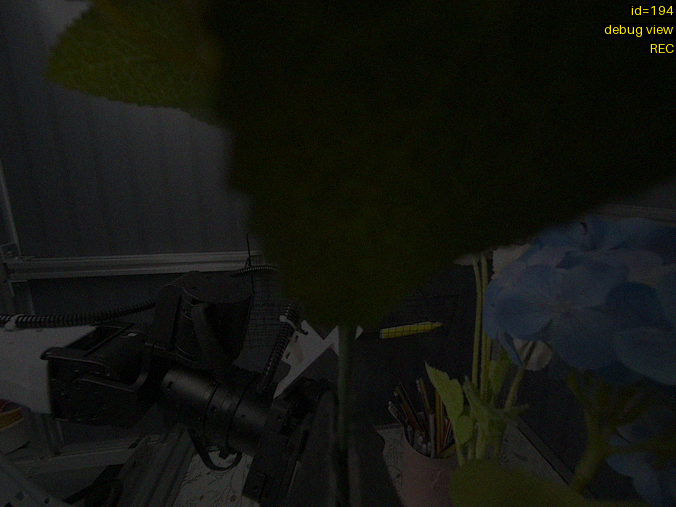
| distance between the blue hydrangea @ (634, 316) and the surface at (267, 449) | 22 centimeters. |
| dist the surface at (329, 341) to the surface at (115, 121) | 55 centimeters. |
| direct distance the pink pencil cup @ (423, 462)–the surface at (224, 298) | 42 centimeters. |
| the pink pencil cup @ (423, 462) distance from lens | 45 centimeters. |
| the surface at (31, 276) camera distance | 53 centimeters. |
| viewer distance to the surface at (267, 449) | 21 centimeters. |
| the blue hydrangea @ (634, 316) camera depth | 11 centimeters. |
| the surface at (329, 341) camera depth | 25 centimeters. |
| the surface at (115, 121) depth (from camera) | 51 centimeters. |
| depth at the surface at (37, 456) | 61 centimeters. |
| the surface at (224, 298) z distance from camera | 24 centimeters. |
